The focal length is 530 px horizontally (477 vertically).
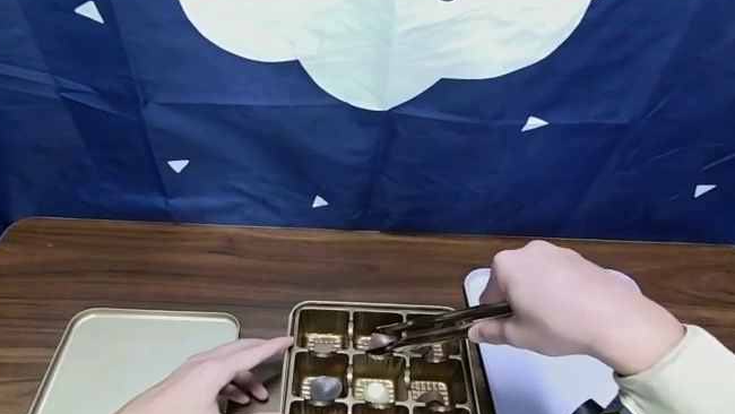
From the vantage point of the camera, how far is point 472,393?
496mm

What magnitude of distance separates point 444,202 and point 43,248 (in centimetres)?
51.1

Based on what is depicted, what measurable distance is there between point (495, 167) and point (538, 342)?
0.997ft

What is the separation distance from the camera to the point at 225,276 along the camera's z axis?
0.647 metres

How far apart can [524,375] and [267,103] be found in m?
0.421

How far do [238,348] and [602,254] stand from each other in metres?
0.512

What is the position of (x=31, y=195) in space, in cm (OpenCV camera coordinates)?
(-43.0, -1.6, 66.5)

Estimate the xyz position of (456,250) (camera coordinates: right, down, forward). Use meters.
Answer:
(0.121, 0.066, 0.729)

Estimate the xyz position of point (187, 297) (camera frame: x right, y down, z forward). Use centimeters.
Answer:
(-21.6, 12.0, 62.0)

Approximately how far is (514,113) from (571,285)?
0.879 ft

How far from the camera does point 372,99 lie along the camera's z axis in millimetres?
555

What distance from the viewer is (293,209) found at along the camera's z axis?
0.698 meters

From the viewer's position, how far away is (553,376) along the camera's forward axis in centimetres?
56.5

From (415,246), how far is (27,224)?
51.2cm

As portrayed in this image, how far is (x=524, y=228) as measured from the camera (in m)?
0.754

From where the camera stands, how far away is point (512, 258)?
0.388 m

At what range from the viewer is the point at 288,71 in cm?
53.5

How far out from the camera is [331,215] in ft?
2.304

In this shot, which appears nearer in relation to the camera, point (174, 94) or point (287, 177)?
point (174, 94)
